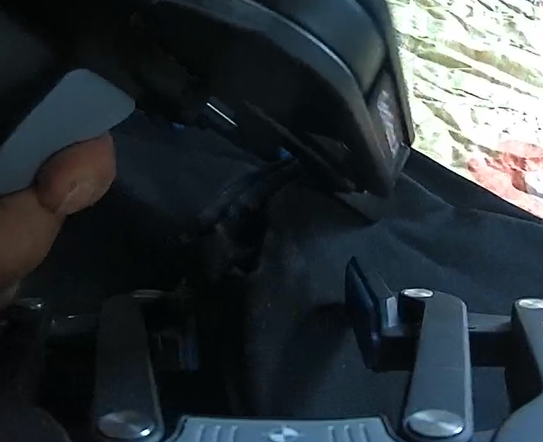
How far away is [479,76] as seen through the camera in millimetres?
351

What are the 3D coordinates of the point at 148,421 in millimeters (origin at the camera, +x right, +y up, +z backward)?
(-16, -26, -61)

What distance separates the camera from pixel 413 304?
0.324 ft

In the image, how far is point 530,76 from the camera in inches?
14.62

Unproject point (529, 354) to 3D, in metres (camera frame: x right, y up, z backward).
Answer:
(0.041, -0.022, -0.074)

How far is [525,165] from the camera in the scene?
269 mm

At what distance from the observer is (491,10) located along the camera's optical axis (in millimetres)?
503

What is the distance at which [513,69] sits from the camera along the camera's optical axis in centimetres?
37.7

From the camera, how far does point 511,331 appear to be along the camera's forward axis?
8.7 cm

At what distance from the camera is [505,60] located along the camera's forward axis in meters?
0.388

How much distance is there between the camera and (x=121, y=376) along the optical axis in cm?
7.1

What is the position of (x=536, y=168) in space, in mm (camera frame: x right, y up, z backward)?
(150, 27, -267)
